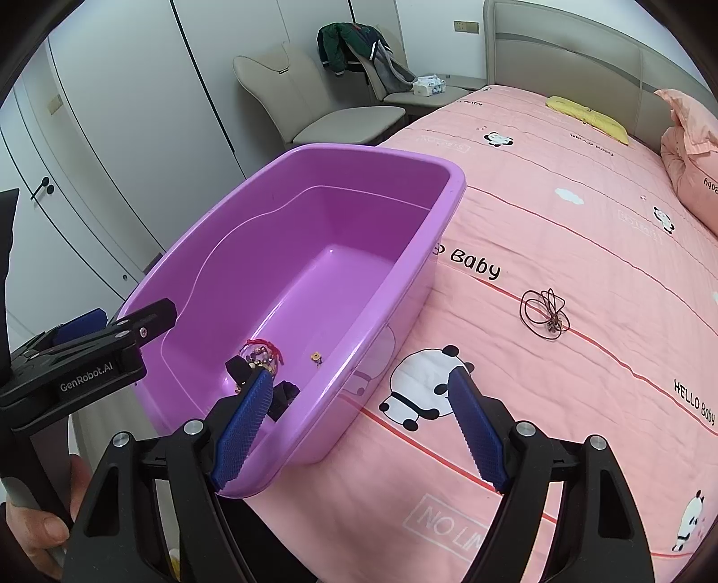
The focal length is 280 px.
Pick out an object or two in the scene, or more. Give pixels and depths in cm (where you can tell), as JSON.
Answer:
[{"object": "small yellow charm", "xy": [317, 358]}, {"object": "pink pillow", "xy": [687, 144]}, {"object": "yellow cushion", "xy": [588, 119]}, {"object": "bed", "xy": [584, 215], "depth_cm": 43.0}, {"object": "purple plastic tub", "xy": [453, 189], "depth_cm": 22.6}, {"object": "dark cord necklace", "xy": [545, 312]}]

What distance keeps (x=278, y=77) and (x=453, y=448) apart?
4.280ft

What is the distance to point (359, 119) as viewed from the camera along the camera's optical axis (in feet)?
3.044

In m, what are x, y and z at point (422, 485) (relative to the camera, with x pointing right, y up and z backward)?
(0.066, -0.193, -0.247)

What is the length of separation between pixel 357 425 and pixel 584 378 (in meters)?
0.305

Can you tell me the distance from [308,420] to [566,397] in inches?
12.53

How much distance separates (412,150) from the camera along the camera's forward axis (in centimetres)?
63.8

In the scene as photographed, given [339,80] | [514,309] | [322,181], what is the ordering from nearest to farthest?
[514,309] → [322,181] → [339,80]

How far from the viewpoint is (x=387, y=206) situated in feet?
1.132

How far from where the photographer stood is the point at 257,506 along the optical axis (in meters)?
0.254

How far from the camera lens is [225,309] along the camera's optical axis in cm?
34.0

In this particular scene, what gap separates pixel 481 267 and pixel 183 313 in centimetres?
42.0

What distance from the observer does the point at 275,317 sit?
403 mm

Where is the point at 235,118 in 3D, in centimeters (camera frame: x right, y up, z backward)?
(-54.5, 81.9, -90.6)

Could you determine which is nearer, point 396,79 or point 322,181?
point 322,181

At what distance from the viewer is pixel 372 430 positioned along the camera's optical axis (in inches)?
11.55

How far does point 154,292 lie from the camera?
0.799 feet

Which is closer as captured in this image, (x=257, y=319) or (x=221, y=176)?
(x=257, y=319)
